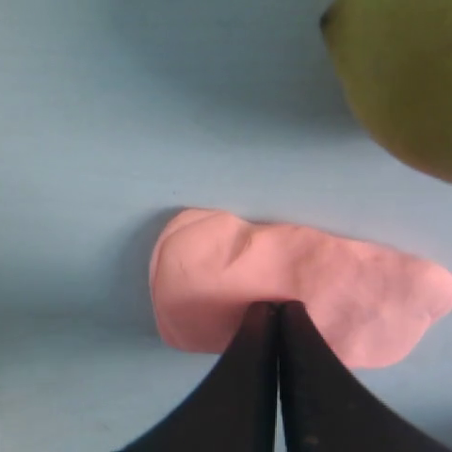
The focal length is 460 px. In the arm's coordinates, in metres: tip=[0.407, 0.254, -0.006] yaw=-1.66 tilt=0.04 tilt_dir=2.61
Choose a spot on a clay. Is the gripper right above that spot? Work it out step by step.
Clay: pixel (374, 297)
Going straight down, the gripper lands at: (279, 308)
Offset right in the image ≈ 0.024 m
Offset up in the image ≈ 0.009 m
Image right, in the arm's axes = (cos(yaw), sin(yaw)) = (cos(-1.66), sin(-1.66)) = (-0.089, -0.996)
Image up, in the arm's axes = (-sin(yaw), cos(yaw)) = (0.996, -0.089)
Move = offset right × image right + offset up × image up = 0.024 × (-0.089, -0.996) + 0.009 × (0.996, -0.089) = (0.007, -0.025) m
New position = tip + move = (0.407, 0.254) + (0.007, -0.025) = (0.414, 0.229) m
Length of the move = √(0.007² + (-0.025)²) = 0.026 m
Lined up (within 0.02 m)? 0.026 ≥ 0.02, so no
